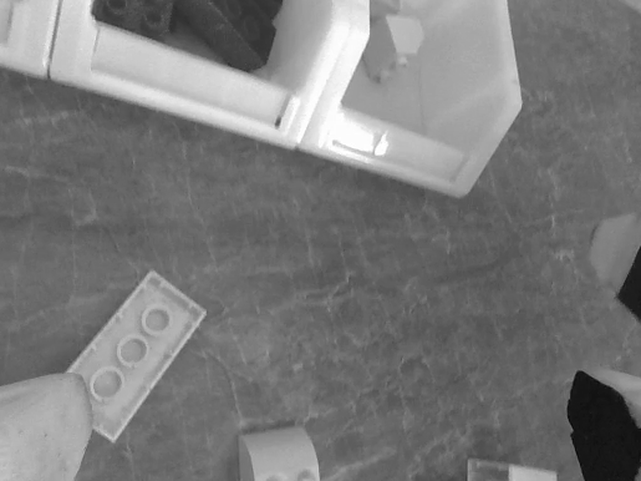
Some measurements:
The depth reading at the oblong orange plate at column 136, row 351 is 20.8 centimeters.
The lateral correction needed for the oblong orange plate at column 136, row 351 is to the left.
